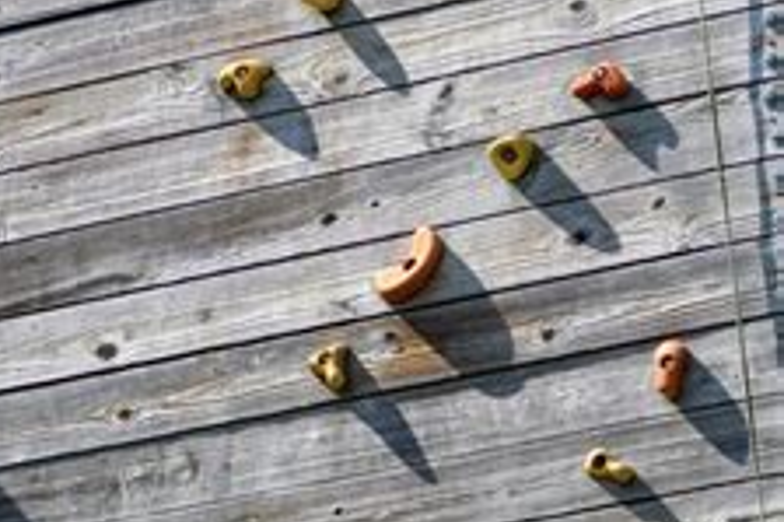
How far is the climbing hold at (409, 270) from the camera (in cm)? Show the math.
Edge pixels: (441, 234), (383, 301)
Actual size ≈ 19.8 cm
Apparent size = √((441 - 383)² + (301 - 234)²) = 89 px
Focal length ≈ 4030 px
Depth = focal length · actual size / apparent size = 4030 · 19.8 / 89 = 896.6 cm
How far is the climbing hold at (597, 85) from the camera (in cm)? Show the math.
Edge pixels: (569, 87), (632, 82)
Actual size ≈ 14.0 cm
Apparent size = √((632 - 569)² + (87 - 82)²) = 63 px
Depth = focal length · actual size / apparent size = 4030 · 14.0 / 63 = 895.6 cm
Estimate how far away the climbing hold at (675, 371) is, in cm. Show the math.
Edge pixels: (674, 339), (669, 403)
Actual size ≈ 13.9 cm
Apparent size = √((674 - 669)² + (403 - 339)²) = 64 px
Depth = focal length · actual size / apparent size = 4030 · 13.9 / 64 = 875.3 cm
